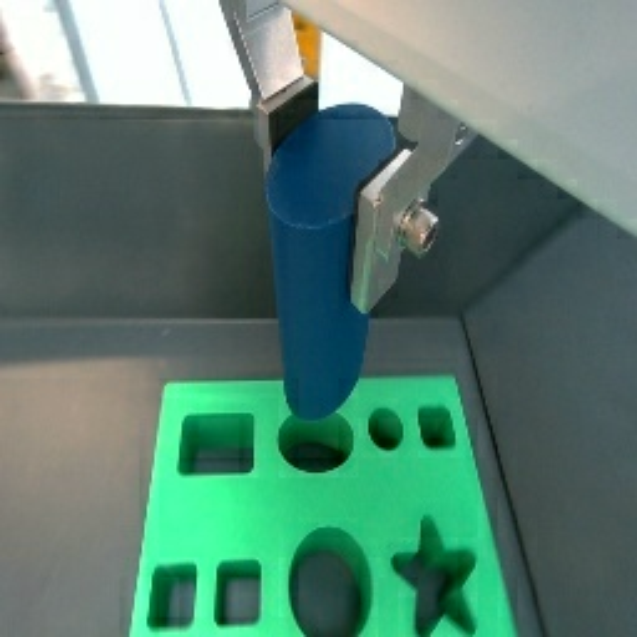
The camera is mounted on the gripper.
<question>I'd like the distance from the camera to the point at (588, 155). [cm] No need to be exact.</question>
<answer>6cm</answer>
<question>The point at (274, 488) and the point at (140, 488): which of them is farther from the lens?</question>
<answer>the point at (140, 488)</answer>
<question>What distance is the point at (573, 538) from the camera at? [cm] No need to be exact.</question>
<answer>28cm</answer>
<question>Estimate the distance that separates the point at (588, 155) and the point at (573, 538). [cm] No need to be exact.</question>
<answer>30cm</answer>
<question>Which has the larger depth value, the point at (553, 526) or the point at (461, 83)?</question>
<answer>the point at (553, 526)</answer>
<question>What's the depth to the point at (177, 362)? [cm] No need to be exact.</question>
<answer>36cm</answer>
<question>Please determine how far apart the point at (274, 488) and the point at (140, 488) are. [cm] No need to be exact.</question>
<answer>12cm</answer>
